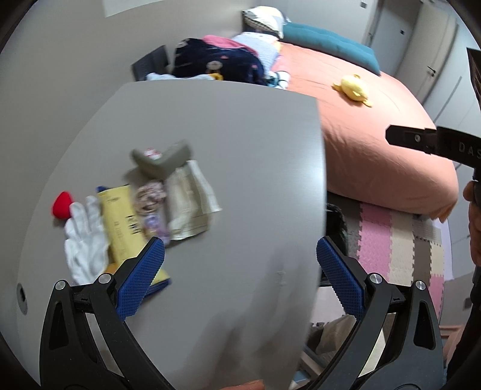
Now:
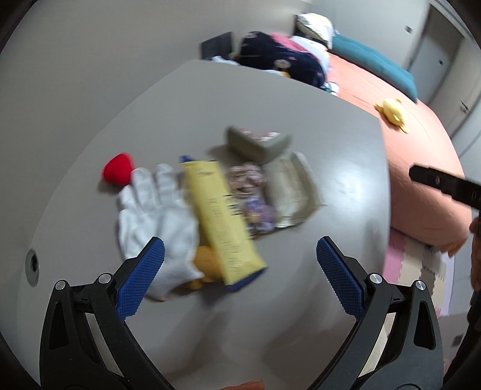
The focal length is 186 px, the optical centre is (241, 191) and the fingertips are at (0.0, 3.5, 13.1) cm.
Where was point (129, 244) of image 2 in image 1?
[73, 267]
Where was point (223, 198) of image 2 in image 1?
[126, 219]
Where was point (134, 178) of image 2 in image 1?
[72, 211]
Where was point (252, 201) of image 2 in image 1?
[150, 218]
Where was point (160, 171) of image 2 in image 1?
[88, 202]
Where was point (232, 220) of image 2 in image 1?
[132, 238]
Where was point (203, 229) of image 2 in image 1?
[111, 249]
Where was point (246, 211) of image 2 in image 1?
[145, 228]
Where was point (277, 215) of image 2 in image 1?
[169, 229]
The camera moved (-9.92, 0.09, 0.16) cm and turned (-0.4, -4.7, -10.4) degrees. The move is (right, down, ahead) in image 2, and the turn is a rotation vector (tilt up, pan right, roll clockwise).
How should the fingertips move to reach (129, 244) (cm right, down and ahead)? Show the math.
In image 1: (73, 267)
Lens distortion: too large to triangulate
Depth by eye ≈ 16.6 cm
Right of the camera ≈ -12.0 cm
Down from the camera ≈ 5.6 cm
From the fingertips = (right, down, depth) - fingertips = (-12.0, 5.6, 16.6) - (0.0, 3.5, 13.1) = (-12.0, 2.1, 3.5) cm
Between the fingers? no
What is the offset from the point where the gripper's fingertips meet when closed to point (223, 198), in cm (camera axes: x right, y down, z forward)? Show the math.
In image 1: (126, 219)
Lens distortion: too large to triangulate
Depth by eye ≈ 18.3 cm
Right of the camera = (x - centre x) × depth / focal length = (223 - 241) × 18.3 / 186 = -1.8 cm
Down from the camera = (y - centre y) × depth / focal length = (198 - 191) × 18.3 / 186 = 0.7 cm
From the fingertips = (right, down, depth) - fingertips = (-1.8, 0.7, 18.3) - (0.0, 3.5, 13.1) = (-1.8, -2.8, 5.2) cm
Between the fingers? no
